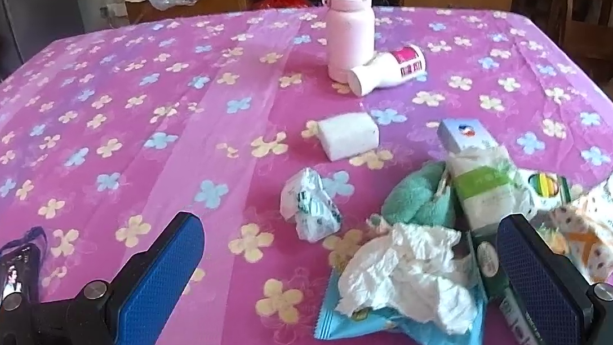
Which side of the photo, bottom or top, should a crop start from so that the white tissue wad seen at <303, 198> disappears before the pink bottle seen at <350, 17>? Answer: Bottom.
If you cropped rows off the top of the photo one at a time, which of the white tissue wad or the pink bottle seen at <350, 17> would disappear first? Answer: The pink bottle.
